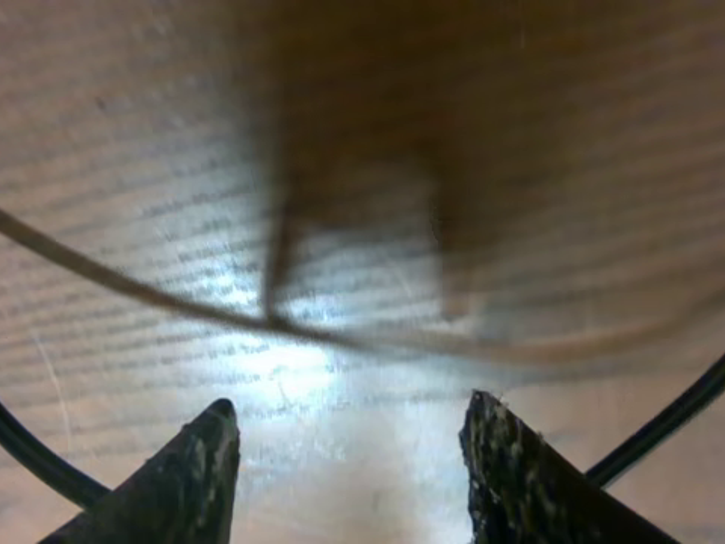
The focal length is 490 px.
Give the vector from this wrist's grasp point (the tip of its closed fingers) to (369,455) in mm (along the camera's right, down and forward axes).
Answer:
(6, 14, 36)

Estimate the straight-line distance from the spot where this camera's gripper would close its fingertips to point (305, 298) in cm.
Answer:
3.3

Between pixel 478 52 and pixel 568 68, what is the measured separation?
1.6 centimetres

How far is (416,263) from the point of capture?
0.342 ft

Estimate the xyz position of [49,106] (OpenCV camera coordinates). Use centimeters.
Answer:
(-5.9, -3.1, 8.9)

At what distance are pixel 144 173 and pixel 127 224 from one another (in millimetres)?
12

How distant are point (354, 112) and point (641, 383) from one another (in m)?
0.092

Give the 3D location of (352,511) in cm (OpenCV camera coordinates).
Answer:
(-0.3, 6.9, 14.1)

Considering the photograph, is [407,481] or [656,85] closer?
[656,85]

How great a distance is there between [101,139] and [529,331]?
9.8cm

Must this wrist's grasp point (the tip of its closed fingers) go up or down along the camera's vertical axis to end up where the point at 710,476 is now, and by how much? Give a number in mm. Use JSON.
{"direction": "down", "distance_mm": 20}

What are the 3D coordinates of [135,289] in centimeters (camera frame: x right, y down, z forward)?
(-5.1, 0.4, 10.7)

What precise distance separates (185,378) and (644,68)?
0.381 feet

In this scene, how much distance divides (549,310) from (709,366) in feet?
0.137

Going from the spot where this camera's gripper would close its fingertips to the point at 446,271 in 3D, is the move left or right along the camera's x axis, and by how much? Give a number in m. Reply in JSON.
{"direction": "right", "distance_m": 0.022}

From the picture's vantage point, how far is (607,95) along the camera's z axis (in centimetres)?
8.9

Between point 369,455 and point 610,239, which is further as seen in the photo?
point 369,455

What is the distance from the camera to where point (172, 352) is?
0.115 metres

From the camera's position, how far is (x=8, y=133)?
0.300 feet

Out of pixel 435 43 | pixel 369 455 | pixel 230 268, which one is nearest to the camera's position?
pixel 435 43

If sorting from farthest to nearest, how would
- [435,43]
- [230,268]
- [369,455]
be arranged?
[369,455]
[230,268]
[435,43]

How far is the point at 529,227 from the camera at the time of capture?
0.329 ft

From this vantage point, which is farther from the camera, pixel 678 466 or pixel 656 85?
pixel 678 466

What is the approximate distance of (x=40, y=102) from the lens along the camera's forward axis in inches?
3.50

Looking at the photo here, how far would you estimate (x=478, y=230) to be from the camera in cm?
10.1

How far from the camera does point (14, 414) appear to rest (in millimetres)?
125

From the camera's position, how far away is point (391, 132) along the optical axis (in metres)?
0.092
